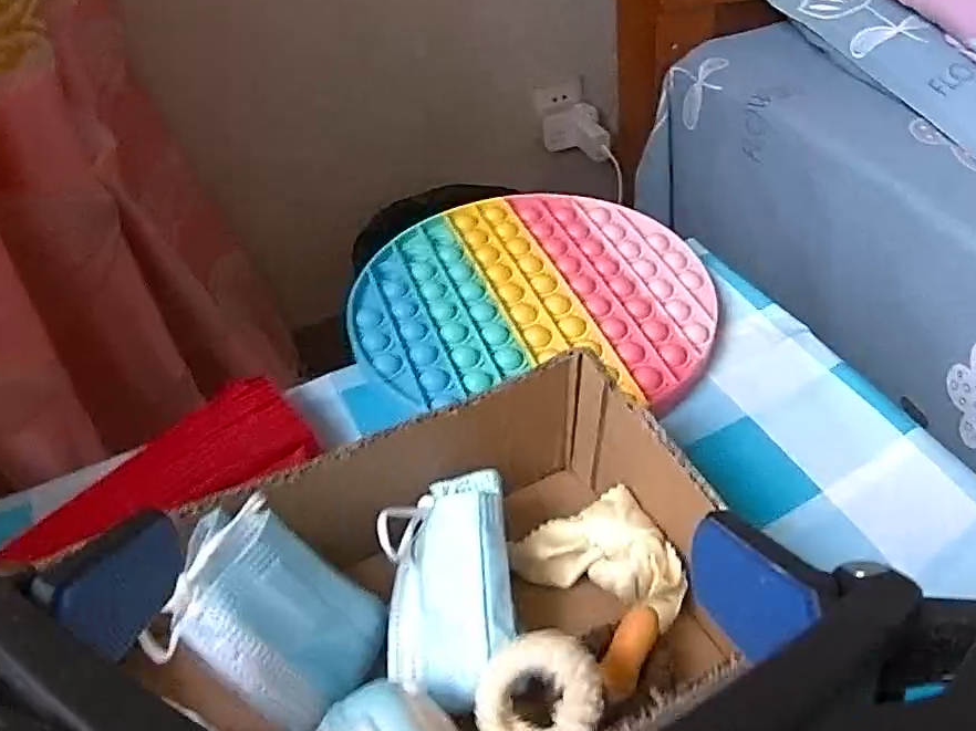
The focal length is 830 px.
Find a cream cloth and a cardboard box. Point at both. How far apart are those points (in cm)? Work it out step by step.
Cream cloth: pixel (608, 541), depth ≈ 29.0 cm
Cardboard box: pixel (558, 431), depth ≈ 33.2 cm
Difference across the image ≈ 3.8 cm
Depth difference = 33.2 − 29.0 = 4.2 cm
Distance = √(difference across the image² + depth difference²) = √(3.8² + 4.2²) = 5.7 cm
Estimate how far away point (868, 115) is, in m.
0.816
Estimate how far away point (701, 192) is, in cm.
100.6
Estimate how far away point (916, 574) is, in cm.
29.2
